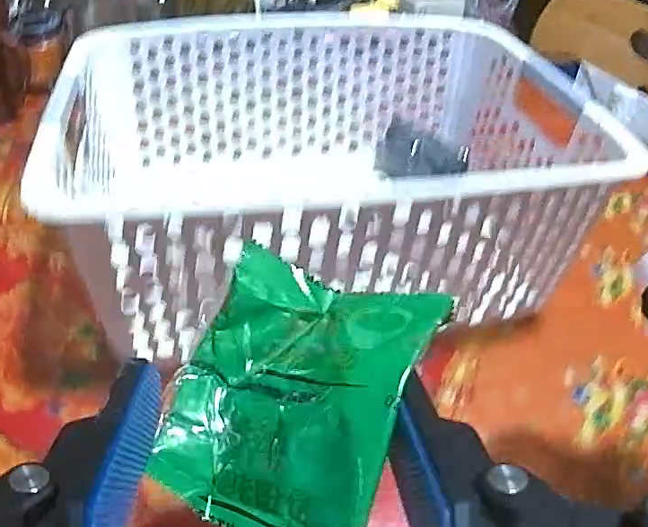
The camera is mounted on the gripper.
Q1. Say which is nearer to the lens: pixel x=317, y=466 or pixel x=82, y=458.
A1. pixel x=82, y=458

Q2. What is the range offset of pixel x=391, y=408 behind pixel x=442, y=513, in centimetres? Roughly is fine. Just the number.
A2. 3

Q3. How much greater is the camera distance to pixel x=35, y=159 than to pixel x=424, y=315, in centimetres? Roughly is fine. Just the number.
A3. 9

Q4. Can you tell how far pixel x=174, y=476 is from the camera, in centimetres? Roughly is fine. Just the number.
A4. 11

Q5. I want to know how far pixel x=174, y=476 is from pixel x=317, y=466. [centimetres] Roughly is fine. Just the number.
A5. 3

Q6. How far from pixel x=424, y=315 is pixel x=82, y=458, in centimetres? Roughly is fine. Just the number.
A6. 7

